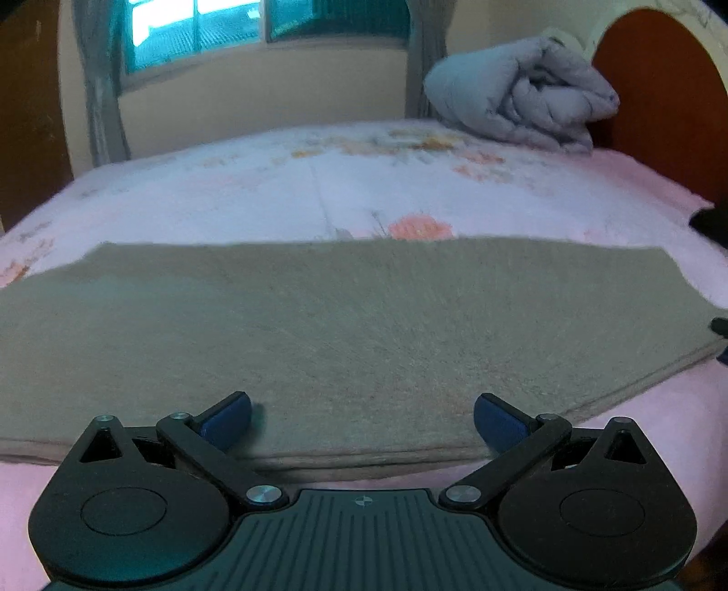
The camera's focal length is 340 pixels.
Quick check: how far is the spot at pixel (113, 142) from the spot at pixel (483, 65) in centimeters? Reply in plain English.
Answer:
As the crow flies, the spot at pixel (113, 142) to the spot at pixel (483, 65) is 171.1 centimetres.
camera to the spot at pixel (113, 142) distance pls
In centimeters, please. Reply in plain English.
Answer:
The spot at pixel (113, 142) is at a depth of 122.4 centimetres.
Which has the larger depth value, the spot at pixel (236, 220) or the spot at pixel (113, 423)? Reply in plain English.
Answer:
Between the spot at pixel (236, 220) and the spot at pixel (113, 423), the object deeper in the scene is the spot at pixel (236, 220).
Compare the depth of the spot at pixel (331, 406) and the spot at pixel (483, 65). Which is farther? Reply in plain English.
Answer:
As for the spot at pixel (331, 406) and the spot at pixel (483, 65), the farther away is the spot at pixel (483, 65).
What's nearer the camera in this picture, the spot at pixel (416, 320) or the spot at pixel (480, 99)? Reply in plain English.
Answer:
Between the spot at pixel (416, 320) and the spot at pixel (480, 99), the one that comes first in depth is the spot at pixel (416, 320).
